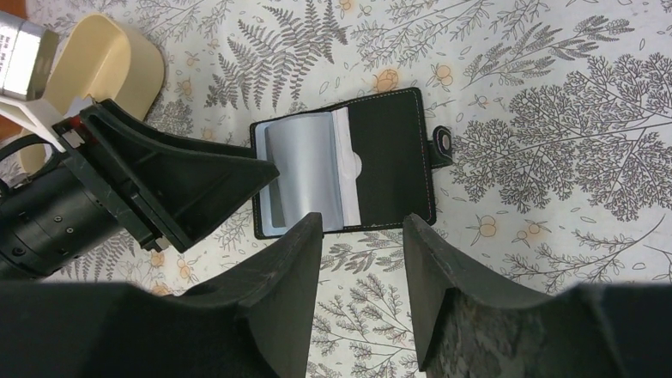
Q1. If the image were rotated by four quarter turns, would the beige dish at (109, 68) sit on the right or left?
A1. left

Q2. If someone blew on the beige dish at (109, 68) from the side facing the middle of the photo, which way would it drift in the image, left or right?
A2. left

